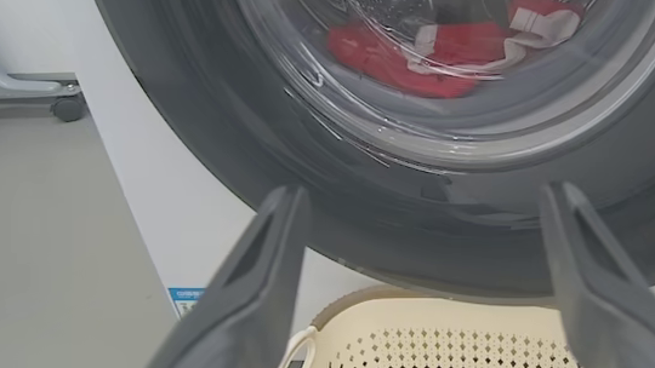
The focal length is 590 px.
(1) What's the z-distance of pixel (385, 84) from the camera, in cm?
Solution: approximately 45.4 centimeters
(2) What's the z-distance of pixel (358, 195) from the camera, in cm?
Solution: approximately 42.1 centimeters
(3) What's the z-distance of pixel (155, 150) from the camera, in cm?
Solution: approximately 48.5 centimeters
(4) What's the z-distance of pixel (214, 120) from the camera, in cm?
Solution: approximately 42.0 centimeters
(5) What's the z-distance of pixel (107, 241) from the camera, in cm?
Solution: approximately 84.1 centimeters
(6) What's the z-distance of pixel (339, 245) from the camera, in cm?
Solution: approximately 41.0 centimeters
